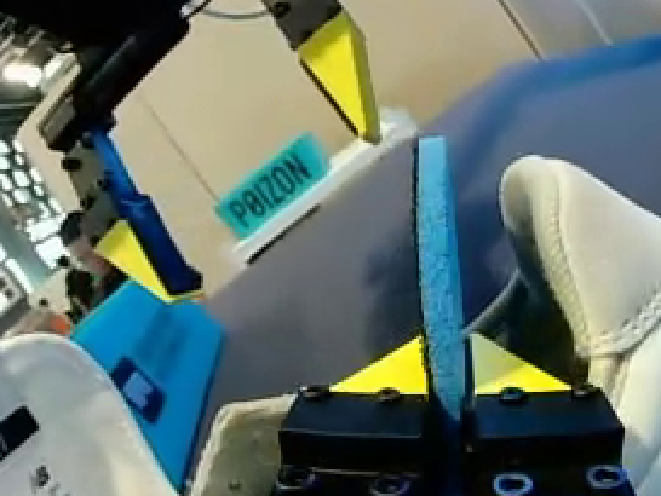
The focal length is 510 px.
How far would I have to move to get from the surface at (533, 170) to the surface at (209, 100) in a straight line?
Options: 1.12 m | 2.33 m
2.33 m
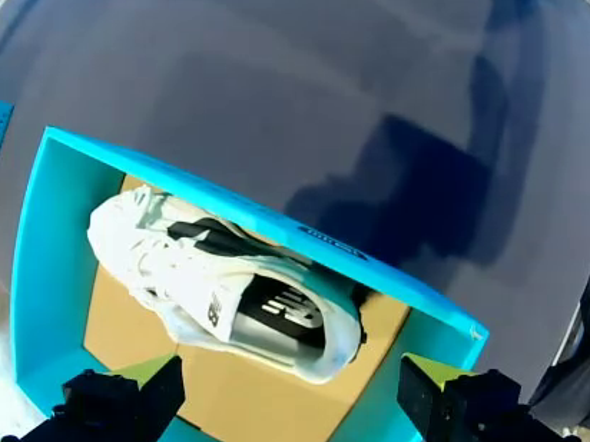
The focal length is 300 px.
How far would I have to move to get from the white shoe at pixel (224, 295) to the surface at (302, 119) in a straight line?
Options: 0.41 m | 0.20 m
0.20 m
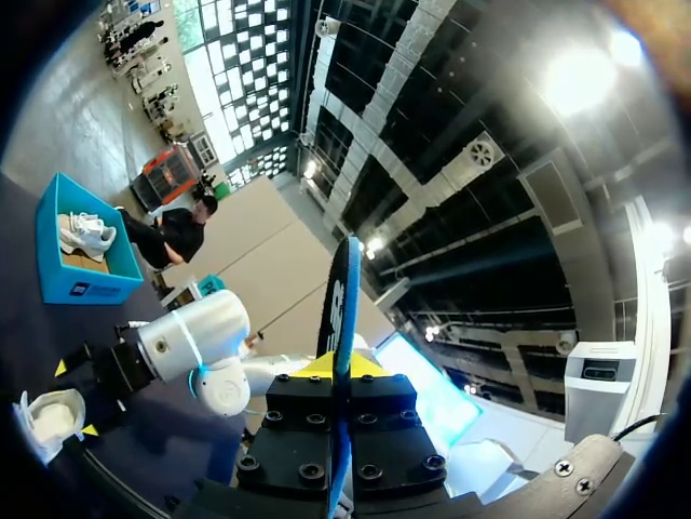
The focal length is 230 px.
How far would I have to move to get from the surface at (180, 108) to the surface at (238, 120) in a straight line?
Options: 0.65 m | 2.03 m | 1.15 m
2.03 m
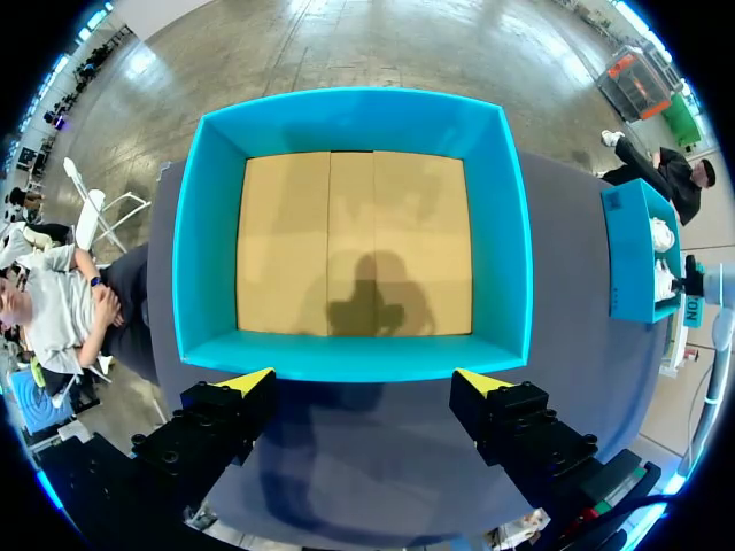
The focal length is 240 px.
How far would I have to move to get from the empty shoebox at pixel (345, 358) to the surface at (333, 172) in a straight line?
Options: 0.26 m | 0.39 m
0.26 m
